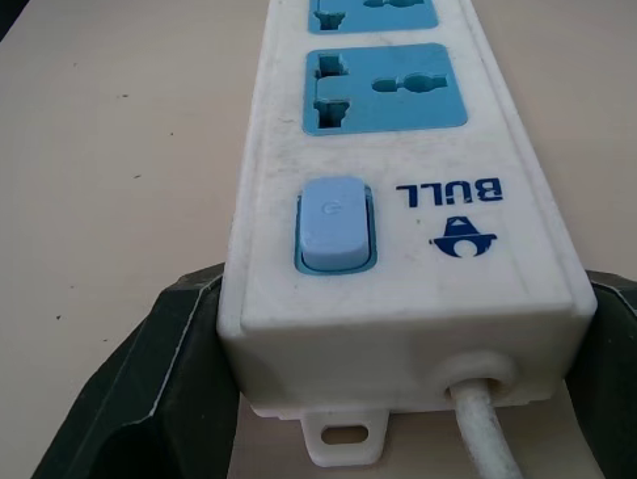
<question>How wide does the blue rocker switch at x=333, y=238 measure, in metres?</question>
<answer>0.011 m</answer>
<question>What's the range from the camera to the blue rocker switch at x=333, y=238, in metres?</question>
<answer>0.078 m</answer>
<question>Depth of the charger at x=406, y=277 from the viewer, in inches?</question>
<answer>3.0 in</answer>
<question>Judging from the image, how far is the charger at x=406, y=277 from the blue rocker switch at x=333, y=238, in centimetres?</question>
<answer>1.2 cm</answer>
